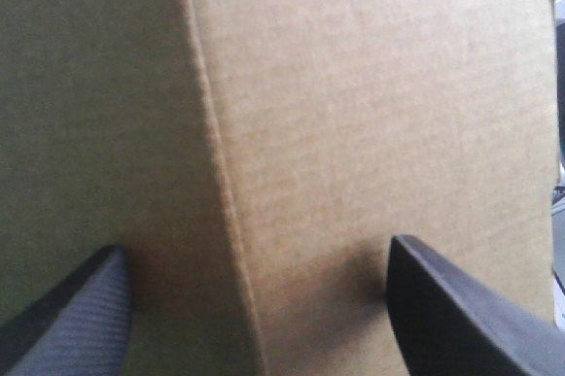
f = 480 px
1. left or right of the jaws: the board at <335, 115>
right
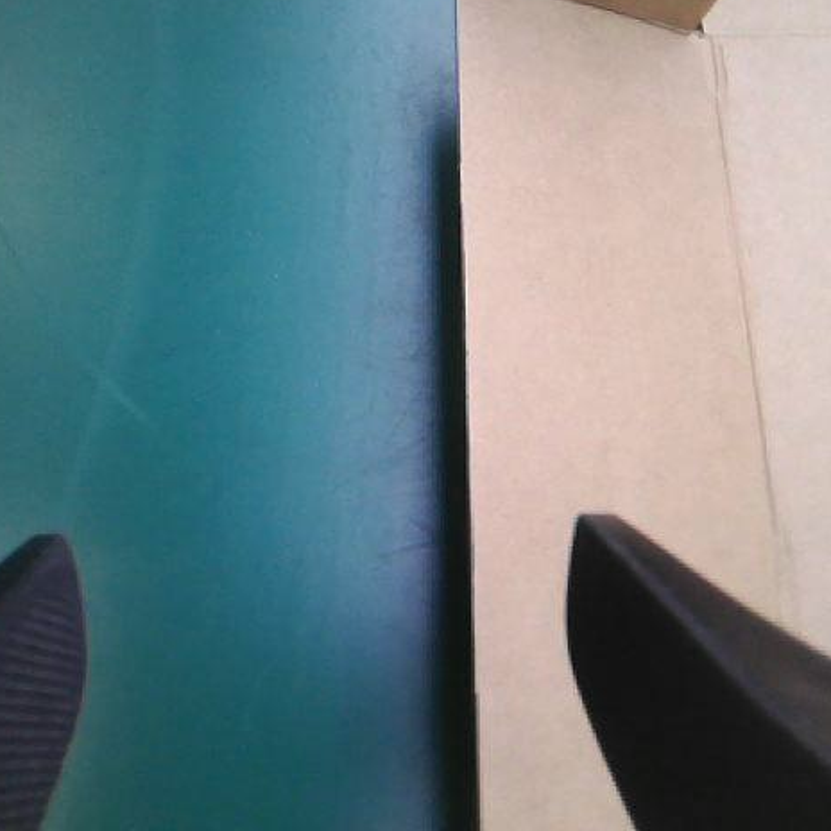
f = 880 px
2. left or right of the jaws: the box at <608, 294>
right
